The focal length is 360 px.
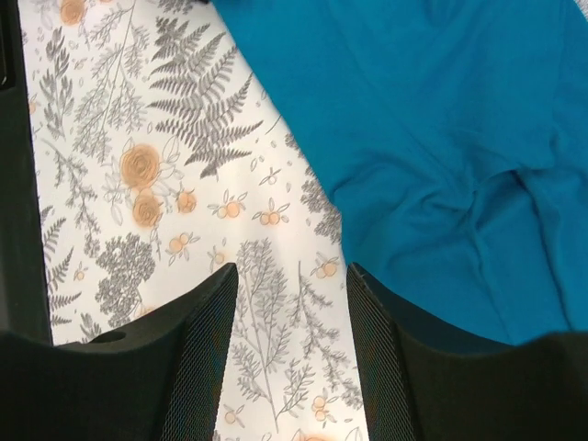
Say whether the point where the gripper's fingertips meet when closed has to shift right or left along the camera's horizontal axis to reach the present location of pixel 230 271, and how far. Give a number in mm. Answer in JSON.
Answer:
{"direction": "left", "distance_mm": 22}

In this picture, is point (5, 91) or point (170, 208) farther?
point (5, 91)

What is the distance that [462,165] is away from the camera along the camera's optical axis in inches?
10.18

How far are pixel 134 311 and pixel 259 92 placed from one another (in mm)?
221

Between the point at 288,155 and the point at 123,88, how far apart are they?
0.172 meters

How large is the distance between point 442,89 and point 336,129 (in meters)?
0.082

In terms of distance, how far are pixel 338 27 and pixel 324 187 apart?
0.130 metres

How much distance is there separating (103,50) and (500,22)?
34.0 cm

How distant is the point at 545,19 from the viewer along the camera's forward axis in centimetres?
25.3

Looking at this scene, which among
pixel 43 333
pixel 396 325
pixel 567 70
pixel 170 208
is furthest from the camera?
pixel 43 333

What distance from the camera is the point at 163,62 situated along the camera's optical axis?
0.324m

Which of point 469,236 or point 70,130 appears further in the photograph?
point 70,130

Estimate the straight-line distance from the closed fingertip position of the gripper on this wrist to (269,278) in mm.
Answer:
149

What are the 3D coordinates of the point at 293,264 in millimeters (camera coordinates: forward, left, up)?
(291, 1, -32)

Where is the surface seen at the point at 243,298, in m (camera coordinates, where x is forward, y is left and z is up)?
(0.299, 0.042, -0.061)

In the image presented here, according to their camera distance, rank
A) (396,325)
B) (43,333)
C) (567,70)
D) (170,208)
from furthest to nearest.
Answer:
(43,333), (170,208), (567,70), (396,325)

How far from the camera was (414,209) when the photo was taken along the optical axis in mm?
270

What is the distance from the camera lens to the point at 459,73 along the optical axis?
261 mm

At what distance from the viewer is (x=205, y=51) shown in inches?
12.41

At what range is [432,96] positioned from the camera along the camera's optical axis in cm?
26.6

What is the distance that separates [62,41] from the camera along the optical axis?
0.348 meters

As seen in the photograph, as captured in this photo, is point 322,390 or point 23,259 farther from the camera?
point 23,259

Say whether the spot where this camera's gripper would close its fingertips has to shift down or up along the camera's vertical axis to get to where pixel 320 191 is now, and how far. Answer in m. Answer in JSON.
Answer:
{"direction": "up", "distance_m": 0.045}

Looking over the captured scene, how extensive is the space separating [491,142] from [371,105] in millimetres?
90

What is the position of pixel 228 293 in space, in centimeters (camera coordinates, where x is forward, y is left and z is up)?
(12.7, 2.3, -2.4)

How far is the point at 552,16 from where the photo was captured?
9.91 inches

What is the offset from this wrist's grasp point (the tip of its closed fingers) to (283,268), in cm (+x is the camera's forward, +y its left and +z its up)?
(14.3, 0.7, -1.7)
